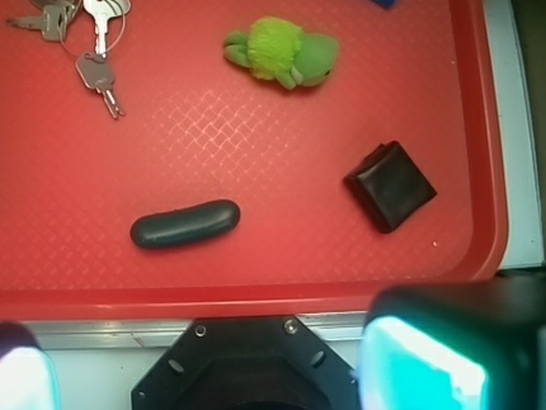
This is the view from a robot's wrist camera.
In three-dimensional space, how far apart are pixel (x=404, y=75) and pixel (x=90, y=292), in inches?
Roughly 10.2 inches in a straight line.

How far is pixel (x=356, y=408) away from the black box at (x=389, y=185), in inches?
It comes to 5.5 inches.

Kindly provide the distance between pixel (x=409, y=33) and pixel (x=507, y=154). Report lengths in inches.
I get 4.3 inches.

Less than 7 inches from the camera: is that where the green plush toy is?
no

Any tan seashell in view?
no

